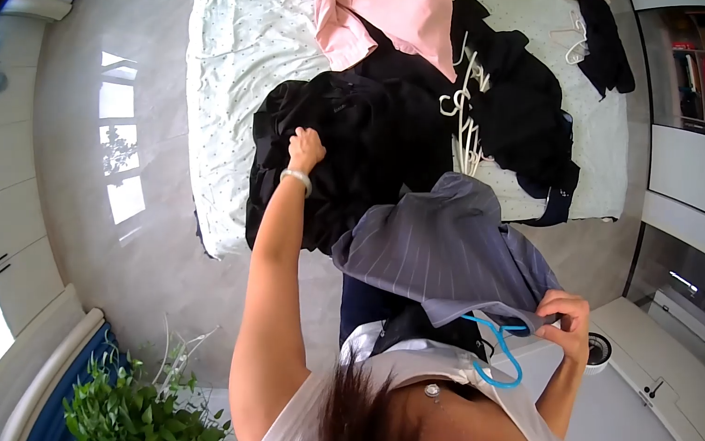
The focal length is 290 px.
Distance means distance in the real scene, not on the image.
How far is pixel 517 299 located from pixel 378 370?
0.906 feet

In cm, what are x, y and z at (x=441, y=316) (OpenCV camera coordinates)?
(10.4, 11.2, 31.2)

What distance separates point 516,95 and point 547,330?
2.539ft

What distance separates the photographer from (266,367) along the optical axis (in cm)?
21.3

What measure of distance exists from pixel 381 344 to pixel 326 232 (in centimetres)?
36.1

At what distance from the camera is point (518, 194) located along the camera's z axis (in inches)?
33.90

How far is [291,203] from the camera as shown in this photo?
45.4 centimetres

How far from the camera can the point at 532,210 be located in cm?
88.1

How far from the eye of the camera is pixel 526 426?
184 mm

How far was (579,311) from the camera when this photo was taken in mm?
276

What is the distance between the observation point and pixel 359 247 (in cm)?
45.1

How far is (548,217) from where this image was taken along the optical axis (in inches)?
34.94

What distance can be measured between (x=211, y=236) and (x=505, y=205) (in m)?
0.947

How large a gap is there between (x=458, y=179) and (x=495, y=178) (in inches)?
6.78

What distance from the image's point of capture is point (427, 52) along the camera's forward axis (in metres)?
0.633

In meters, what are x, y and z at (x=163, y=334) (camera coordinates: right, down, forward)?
(-1.102, 0.615, 1.285)

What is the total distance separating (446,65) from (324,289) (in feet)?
3.532

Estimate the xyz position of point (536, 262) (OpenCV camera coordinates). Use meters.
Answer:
(0.342, 0.071, 0.450)
